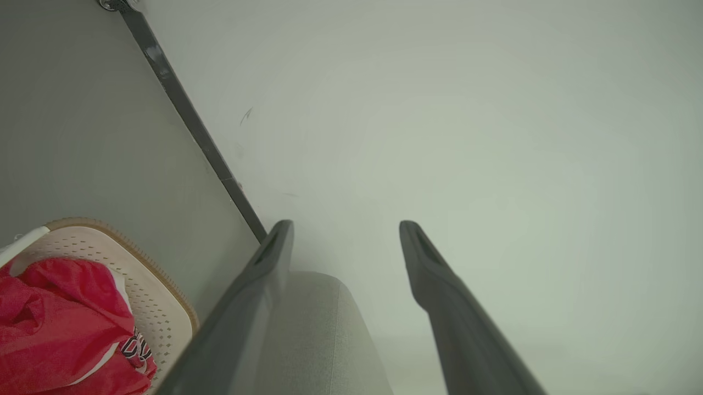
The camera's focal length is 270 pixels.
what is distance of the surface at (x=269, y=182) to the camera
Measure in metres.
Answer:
0.856 metres
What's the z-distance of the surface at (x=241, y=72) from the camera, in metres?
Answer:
0.670 metres
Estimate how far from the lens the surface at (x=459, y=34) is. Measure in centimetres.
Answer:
61.3 centimetres
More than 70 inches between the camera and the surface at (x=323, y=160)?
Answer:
no
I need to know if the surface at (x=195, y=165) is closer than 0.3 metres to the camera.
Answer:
no
